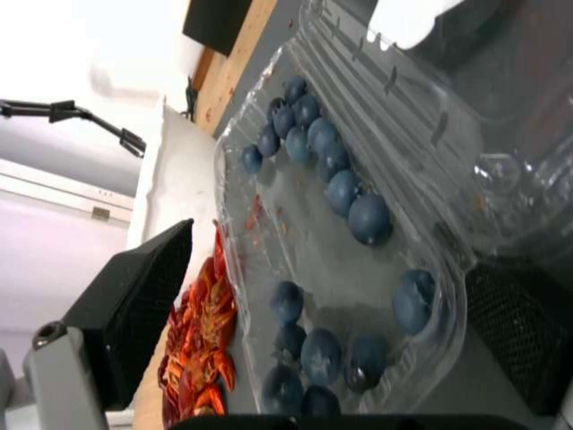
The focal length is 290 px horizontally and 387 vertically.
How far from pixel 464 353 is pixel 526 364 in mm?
31

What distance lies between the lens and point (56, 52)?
0.664m

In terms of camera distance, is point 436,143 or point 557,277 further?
point 436,143

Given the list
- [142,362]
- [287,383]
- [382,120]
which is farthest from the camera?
[382,120]

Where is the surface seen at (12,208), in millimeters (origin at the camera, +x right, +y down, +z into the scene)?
(-741, -25, 772)

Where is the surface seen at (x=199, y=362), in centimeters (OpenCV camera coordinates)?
(-8.6, 10.3, 27.8)

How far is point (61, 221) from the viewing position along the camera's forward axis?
0.823 meters

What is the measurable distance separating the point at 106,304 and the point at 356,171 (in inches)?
5.16

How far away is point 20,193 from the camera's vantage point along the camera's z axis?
77.5 centimetres

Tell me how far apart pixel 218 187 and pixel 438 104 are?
27.9 cm

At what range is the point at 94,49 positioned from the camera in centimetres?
66.6

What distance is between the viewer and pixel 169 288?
101 mm

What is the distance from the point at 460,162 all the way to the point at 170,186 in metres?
0.290

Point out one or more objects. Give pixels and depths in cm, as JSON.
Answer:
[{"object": "lid", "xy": [429, 90], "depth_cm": 13.6}]

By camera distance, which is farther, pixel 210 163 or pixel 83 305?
pixel 210 163

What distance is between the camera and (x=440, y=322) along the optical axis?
11.3 cm

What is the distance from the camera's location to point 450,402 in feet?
0.351

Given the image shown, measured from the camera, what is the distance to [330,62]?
0.214 meters
